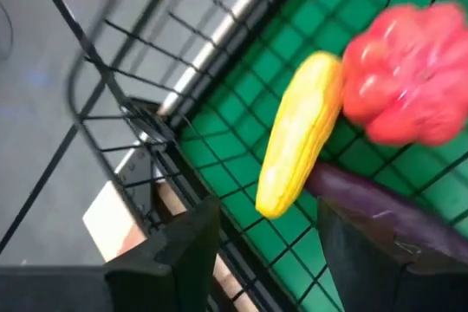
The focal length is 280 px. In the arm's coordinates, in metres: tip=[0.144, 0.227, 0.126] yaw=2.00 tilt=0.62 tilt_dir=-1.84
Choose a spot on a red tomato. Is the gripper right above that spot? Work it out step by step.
Red tomato: pixel (419, 61)
Where the gripper would land: (326, 190)
Offset right in the image ≈ 0.055 m
Offset up in the image ≈ 0.070 m
Image right, in the arm's axes = (cos(yaw), sin(yaw)) = (cos(2.00), sin(2.00)) = (-0.416, 0.909)
Image up, in the arm's axes = (-sin(yaw), cos(yaw)) = (-0.909, -0.416)
Move = offset right * image right + offset up * image up = 0.055 * (-0.416, 0.909) + 0.070 * (-0.909, -0.416) = (-0.087, 0.021) m
Target = tip + move = (0.144, 0.227) + (-0.087, 0.021) = (0.057, 0.248) m
Distance to move = sqrt((-0.087)^2 + 0.021^2) = 0.089 m
Lined up (within 0.02 m)? 0.089 >= 0.02, so no
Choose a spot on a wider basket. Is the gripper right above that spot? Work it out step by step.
Wider basket: pixel (201, 151)
Where the gripper would land: (326, 190)
Offset right in the image ≈ -0.130 m
Offset up in the image ≈ 0.033 m
Image right, in the arm's axes = (cos(yaw), sin(yaw)) = (cos(2.00), sin(2.00)) = (-0.416, 0.909)
Image up, in the arm's axes = (-sin(yaw), cos(yaw)) = (-0.909, -0.416)
Move = offset right * image right + offset up * image up = -0.130 * (-0.416, 0.909) + 0.033 * (-0.909, -0.416) = (0.024, -0.132) m
Target = tip + move = (0.144, 0.227) + (0.024, -0.132) = (0.168, 0.095) m
Distance to move = sqrt(0.024^2 + (-0.132)^2) = 0.134 m
Lined up (within 0.02 m)? 0.134 >= 0.02, so no
